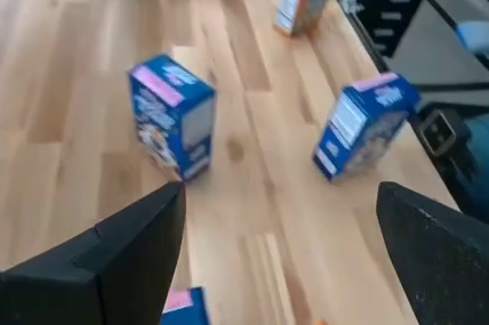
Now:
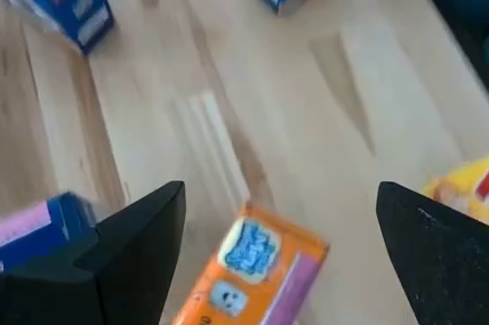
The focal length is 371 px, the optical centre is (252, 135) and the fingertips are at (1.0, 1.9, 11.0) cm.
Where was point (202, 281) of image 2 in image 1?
out of view
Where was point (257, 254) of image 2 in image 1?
out of view
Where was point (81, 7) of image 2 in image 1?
[196, 154]
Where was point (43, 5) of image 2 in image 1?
[174, 149]
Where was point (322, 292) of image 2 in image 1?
out of view
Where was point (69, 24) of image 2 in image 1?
[183, 163]
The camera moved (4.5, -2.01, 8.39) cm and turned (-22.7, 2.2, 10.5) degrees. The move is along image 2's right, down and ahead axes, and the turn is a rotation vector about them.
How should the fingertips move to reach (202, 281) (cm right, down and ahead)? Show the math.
Same point in image 1: out of view, so can't triangulate
Depth by eye ≈ 14.6 cm
Right of the camera = (x − centre x) × depth / focal length = (202 − 252) × 14.6 / 371 = -2.0 cm
Down from the camera = (y − centre y) × depth / focal length = (281 − 135) × 14.6 / 371 = 5.7 cm
Offset = (right, down, depth) − fingertips = (-2.0, 5.7, 14.6) − (1.0, 1.9, 11.0) = (-3.0, 3.8, 3.6) cm
Between the fingers? no
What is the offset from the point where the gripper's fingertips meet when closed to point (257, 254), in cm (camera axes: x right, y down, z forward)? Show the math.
Same point in image 1: out of view, so can't triangulate
Depth by eye ≈ 14.9 cm
Right of the camera = (x − centre x) × depth / focal length = (257 − 252) × 14.9 / 371 = 0.2 cm
Down from the camera = (y − centre y) × depth / focal length = (254 − 135) × 14.9 / 371 = 4.8 cm
Offset = (right, down, depth) − fingertips = (0.2, 4.8, 14.9) − (1.0, 1.9, 11.0) = (-0.8, 2.9, 3.9) cm
Between the fingers? no
